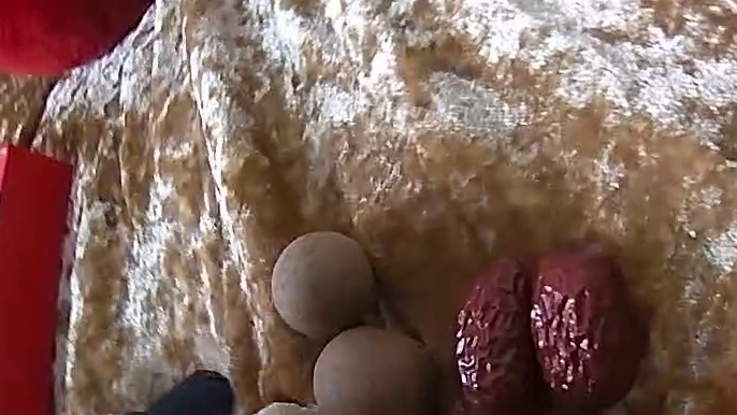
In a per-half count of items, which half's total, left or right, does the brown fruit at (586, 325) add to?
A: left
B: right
B
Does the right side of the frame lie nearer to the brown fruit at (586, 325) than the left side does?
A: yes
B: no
A
